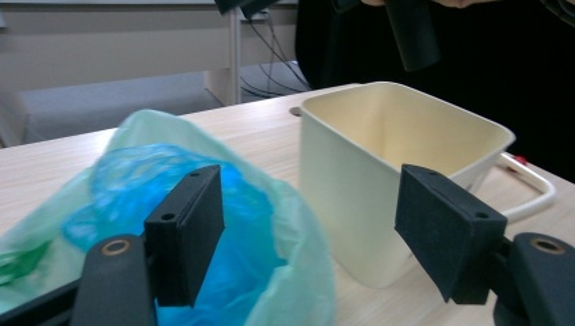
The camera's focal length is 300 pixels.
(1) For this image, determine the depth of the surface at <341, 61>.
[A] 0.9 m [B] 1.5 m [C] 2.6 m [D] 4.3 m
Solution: [B] 1.5 m
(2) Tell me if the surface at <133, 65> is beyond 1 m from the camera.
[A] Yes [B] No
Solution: [A] Yes
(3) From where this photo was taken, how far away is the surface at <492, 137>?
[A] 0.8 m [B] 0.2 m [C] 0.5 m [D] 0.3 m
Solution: [D] 0.3 m
